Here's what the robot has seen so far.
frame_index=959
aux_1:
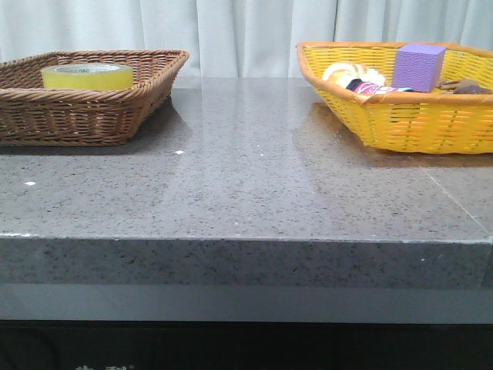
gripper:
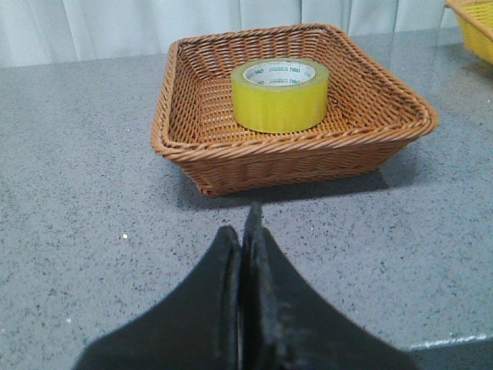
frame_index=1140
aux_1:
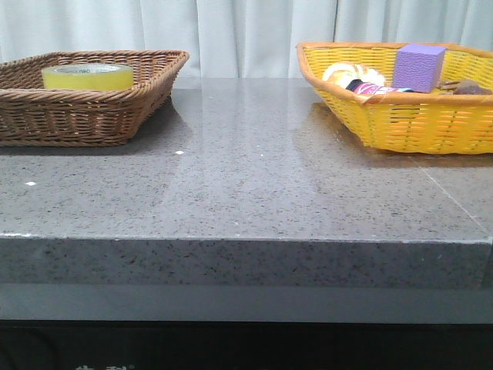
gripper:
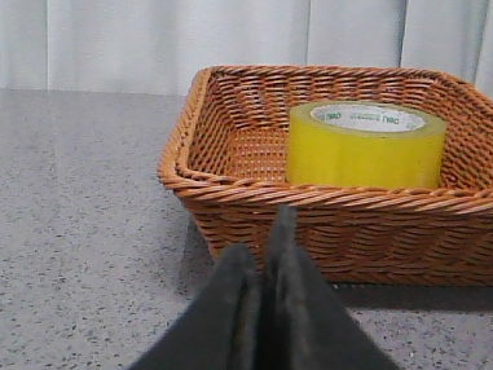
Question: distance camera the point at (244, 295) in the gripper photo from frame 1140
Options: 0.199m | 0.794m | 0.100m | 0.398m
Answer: 0.100m

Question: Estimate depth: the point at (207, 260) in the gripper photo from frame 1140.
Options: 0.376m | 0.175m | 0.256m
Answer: 0.376m

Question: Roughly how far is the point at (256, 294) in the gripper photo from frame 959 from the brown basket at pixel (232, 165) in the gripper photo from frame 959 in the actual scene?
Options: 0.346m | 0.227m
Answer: 0.227m

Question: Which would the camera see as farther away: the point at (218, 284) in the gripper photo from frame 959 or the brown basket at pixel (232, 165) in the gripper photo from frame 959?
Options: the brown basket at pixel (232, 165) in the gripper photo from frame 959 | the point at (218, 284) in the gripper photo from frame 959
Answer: the brown basket at pixel (232, 165) in the gripper photo from frame 959

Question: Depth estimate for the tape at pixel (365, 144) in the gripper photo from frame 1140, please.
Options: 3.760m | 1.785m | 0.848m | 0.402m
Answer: 0.402m

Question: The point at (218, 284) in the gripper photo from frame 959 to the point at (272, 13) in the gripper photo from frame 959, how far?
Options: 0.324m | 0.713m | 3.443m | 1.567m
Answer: 0.713m

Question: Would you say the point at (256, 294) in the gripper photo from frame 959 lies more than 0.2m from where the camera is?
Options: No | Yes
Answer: No

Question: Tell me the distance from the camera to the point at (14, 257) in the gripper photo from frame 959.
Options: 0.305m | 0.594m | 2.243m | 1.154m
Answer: 0.305m

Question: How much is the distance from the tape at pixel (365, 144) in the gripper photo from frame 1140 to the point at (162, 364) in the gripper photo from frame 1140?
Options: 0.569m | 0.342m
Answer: 0.342m

